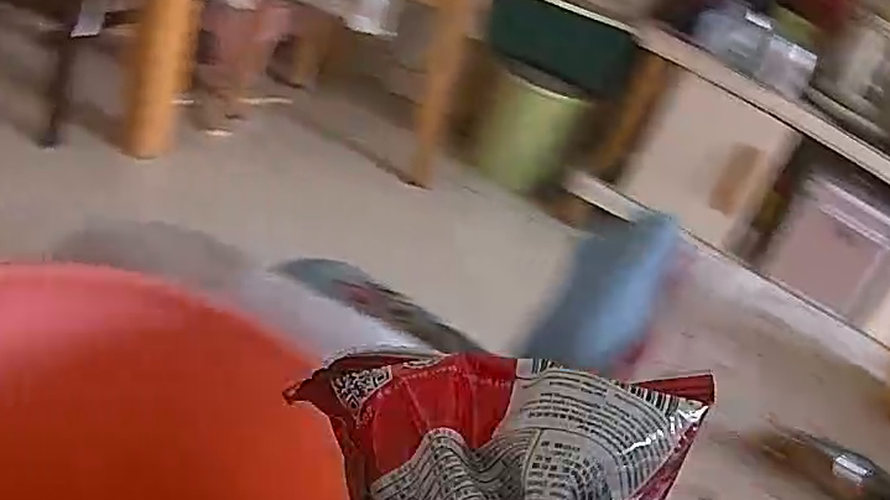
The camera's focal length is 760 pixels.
Measured across, the green bin at x=531, y=120 comes to 0.19 meters.
